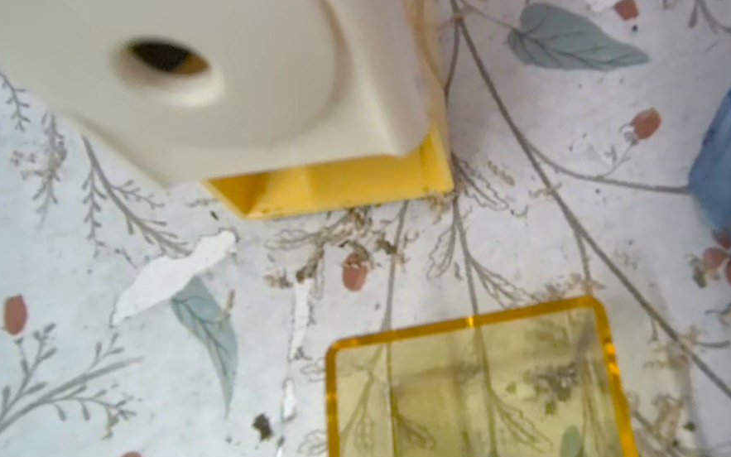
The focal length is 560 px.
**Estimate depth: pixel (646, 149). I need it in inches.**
Its depth is about 4.5 in.

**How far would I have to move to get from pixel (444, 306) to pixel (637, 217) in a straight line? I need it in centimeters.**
Straight line: 4.5 cm.

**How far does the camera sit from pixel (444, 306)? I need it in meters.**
I'd estimate 0.116 m.

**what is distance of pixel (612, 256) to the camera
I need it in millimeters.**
It's roughly 109 mm from the lens.

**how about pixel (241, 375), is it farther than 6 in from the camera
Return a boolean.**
False

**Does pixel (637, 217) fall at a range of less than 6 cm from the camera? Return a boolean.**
False

